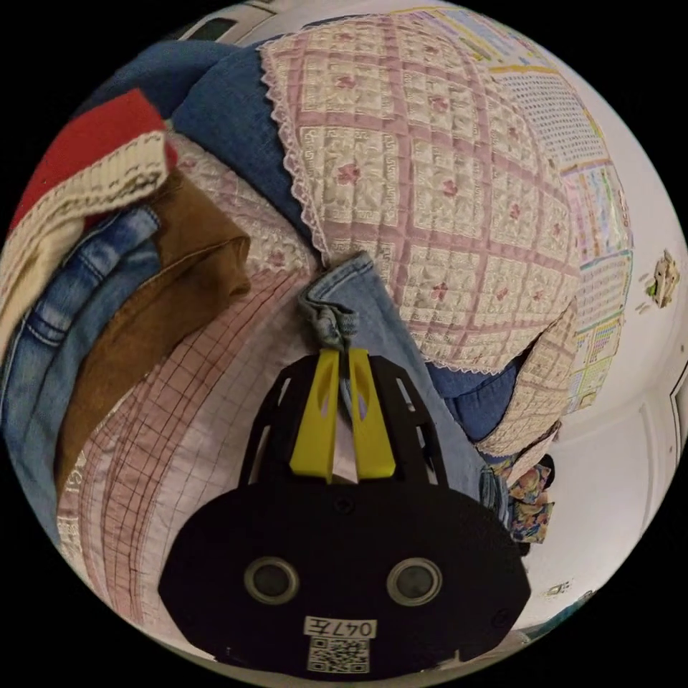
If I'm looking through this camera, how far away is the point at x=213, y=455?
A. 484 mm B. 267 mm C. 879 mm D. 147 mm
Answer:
D. 147 mm
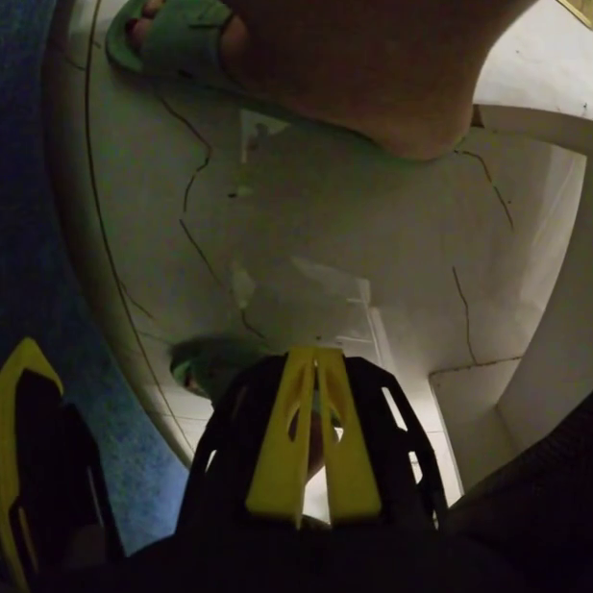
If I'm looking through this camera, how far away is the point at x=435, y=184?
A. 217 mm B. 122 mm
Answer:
A. 217 mm
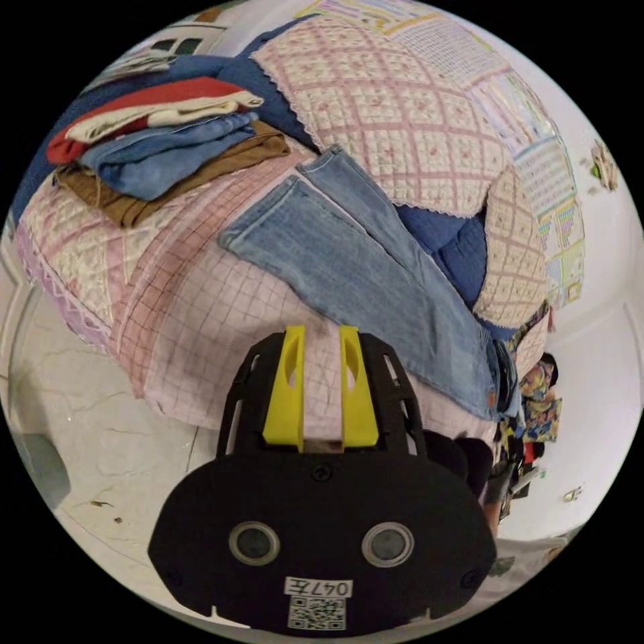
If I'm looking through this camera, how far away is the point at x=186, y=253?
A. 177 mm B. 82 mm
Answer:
A. 177 mm
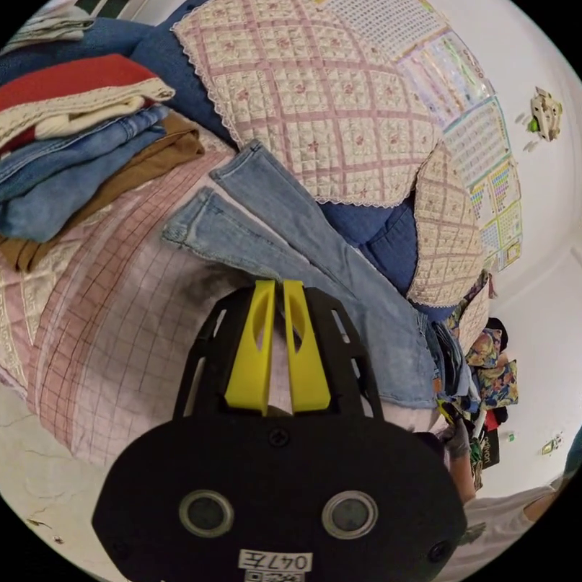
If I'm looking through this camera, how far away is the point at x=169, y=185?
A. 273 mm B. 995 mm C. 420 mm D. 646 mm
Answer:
A. 273 mm
